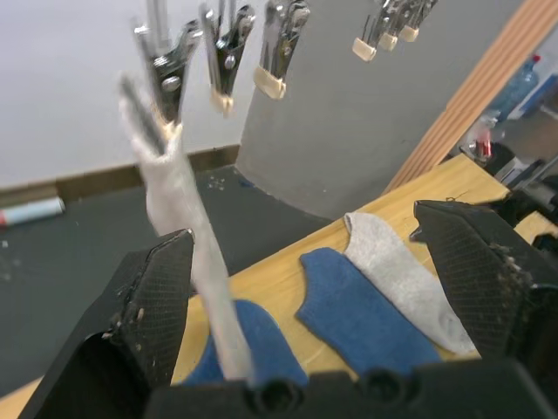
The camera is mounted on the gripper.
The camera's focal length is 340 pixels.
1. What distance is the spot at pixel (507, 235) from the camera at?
74 mm
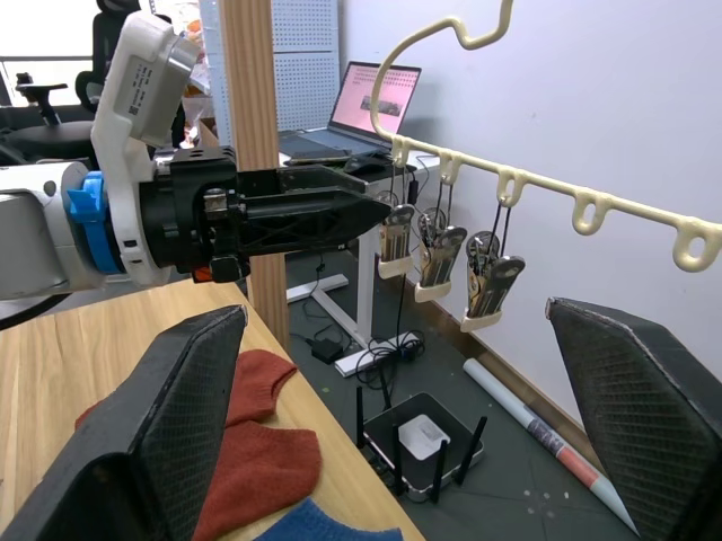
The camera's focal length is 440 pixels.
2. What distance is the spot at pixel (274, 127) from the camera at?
462 mm
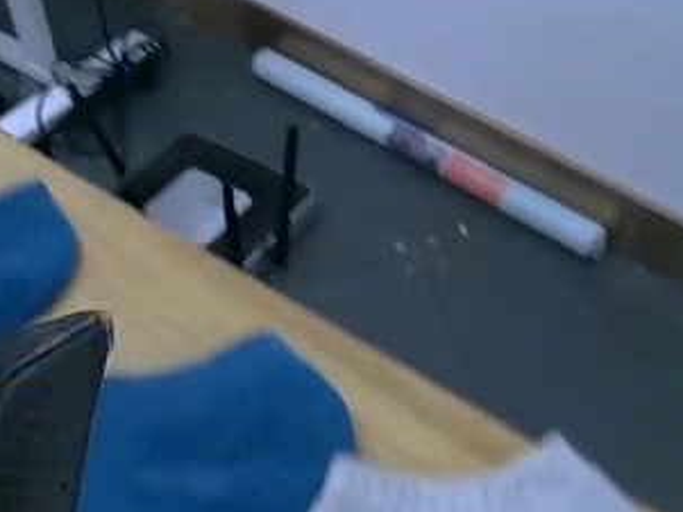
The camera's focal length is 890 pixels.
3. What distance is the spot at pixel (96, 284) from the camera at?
294 mm
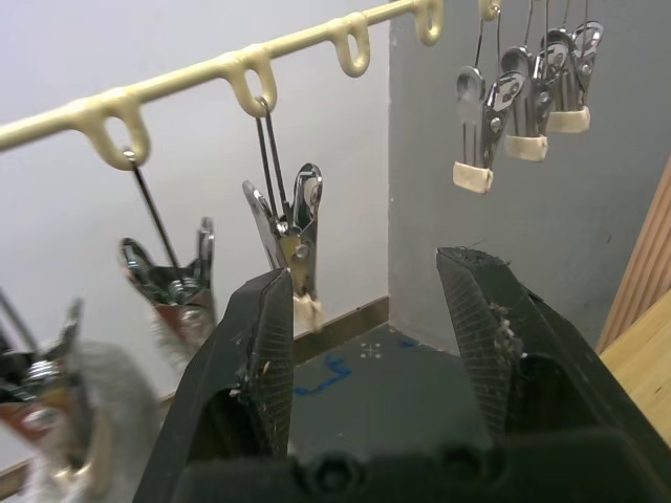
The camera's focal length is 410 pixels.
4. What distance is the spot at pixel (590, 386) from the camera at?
62 mm
